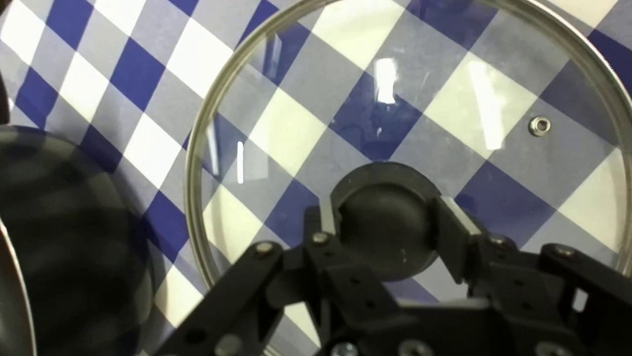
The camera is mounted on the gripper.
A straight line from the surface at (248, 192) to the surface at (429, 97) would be 134 millimeters long.
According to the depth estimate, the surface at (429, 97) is 206 millimeters from the camera.
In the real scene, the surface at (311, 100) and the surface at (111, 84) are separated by 178 millimeters, point to point.
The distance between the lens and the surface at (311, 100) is 230 millimeters.
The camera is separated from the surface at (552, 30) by 179 millimeters.
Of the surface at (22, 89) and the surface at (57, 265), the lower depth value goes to the surface at (57, 265).
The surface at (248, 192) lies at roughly 255 millimeters from the camera.
